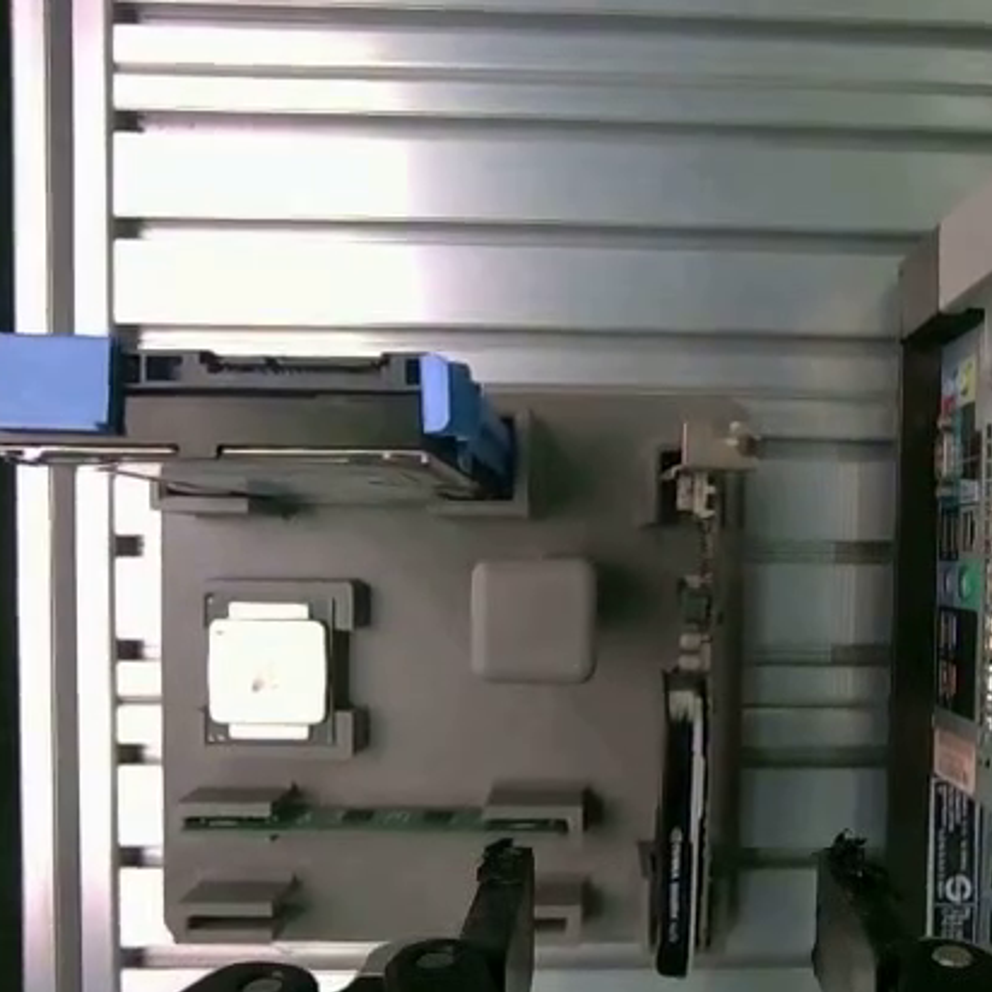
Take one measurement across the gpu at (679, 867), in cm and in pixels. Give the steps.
True size ~ 9.5 cm
Edges: (673, 976), (690, 671)
Size in pixels = sqrt((690 - 673)**2 + (976 - 671)**2) = 305 px
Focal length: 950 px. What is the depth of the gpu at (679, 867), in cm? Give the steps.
Depth = focal length * true size / size in pixels = 950 * 9.5 / 305 = 29.6 cm
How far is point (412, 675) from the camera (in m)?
0.356
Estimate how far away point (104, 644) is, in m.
0.359
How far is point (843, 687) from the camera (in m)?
0.368
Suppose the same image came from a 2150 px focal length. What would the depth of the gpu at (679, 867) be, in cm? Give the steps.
Depth = focal length * true size / size in pixels = 2150 * 9.5 / 305 = 67.0 cm
